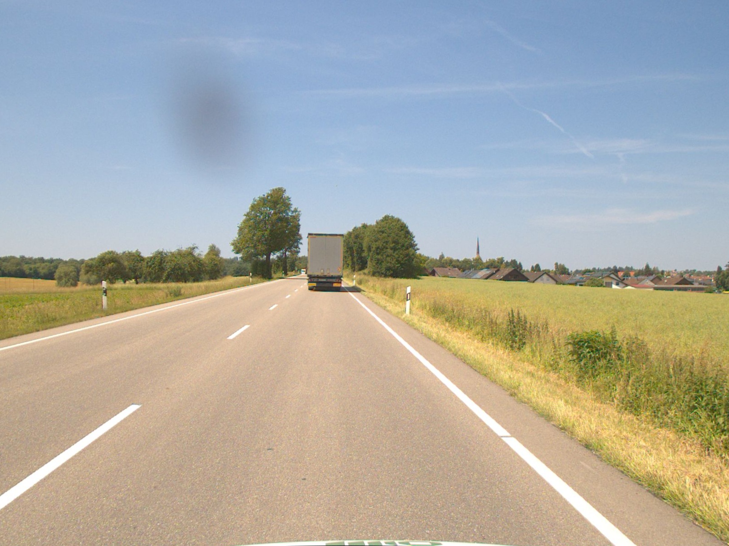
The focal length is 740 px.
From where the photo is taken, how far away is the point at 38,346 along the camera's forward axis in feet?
45.7

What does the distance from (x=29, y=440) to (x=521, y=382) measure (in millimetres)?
6101

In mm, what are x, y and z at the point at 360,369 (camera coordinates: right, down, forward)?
(-68, 1440, 11555)

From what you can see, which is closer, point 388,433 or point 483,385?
point 388,433

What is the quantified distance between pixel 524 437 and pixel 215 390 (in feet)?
13.5

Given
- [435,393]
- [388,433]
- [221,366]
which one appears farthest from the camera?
[221,366]

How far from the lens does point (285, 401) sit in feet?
28.3

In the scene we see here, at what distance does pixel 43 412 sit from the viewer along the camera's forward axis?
7.68m

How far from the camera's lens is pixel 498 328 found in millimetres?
19002

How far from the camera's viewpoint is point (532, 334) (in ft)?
51.8

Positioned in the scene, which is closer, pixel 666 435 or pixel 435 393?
pixel 666 435

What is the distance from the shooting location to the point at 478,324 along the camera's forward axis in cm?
2245

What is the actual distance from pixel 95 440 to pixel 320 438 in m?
2.01

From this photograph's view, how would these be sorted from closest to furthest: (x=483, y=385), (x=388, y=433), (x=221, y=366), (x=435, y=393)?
(x=388, y=433)
(x=435, y=393)
(x=483, y=385)
(x=221, y=366)

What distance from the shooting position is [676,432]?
339 inches

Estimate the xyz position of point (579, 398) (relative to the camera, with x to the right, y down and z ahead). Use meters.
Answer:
(2.78, 1.55, 9.58)

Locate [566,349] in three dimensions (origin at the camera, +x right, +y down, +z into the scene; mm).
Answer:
(3845, 1384, 14123)

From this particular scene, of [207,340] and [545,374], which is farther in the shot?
[207,340]

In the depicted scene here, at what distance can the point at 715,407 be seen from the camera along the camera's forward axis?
27.8 ft

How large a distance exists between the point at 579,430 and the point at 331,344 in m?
8.57

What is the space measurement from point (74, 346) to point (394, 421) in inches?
361

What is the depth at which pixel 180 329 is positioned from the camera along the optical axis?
60.0 feet

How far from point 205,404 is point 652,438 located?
476 centimetres
